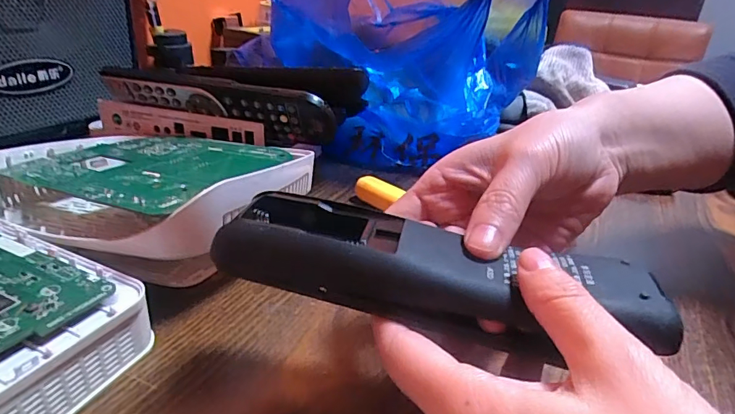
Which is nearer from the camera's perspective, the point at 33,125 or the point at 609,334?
the point at 609,334

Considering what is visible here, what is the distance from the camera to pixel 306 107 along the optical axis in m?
0.33

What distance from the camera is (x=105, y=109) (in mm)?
396

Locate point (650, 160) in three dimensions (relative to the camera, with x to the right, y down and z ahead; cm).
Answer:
(14.5, -2.4, 24.1)

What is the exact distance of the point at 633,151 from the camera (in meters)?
0.23

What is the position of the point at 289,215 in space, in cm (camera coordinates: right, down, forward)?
(-3.2, 0.4, 19.4)

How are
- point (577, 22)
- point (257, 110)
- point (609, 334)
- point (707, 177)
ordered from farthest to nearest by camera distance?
point (577, 22), point (257, 110), point (707, 177), point (609, 334)

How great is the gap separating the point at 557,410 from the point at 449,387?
0.03m

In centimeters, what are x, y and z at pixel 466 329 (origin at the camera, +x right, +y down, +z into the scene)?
(3.4, 4.3, 16.4)

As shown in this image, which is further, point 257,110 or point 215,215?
point 257,110

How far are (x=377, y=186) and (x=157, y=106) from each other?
0.615ft

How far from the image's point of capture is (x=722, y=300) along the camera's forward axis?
29.9cm

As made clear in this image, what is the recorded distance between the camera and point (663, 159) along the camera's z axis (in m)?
0.24

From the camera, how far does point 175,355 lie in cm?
21.8

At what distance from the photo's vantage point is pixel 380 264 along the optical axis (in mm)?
164

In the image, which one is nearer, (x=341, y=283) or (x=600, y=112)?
(x=341, y=283)

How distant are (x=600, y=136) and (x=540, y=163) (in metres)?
0.05

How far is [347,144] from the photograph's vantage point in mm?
446

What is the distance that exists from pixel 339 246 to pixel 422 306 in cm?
3.6

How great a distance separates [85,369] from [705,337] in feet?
1.01

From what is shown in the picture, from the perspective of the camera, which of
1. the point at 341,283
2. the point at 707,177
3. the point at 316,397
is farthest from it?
the point at 707,177

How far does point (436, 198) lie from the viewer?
21.8 centimetres
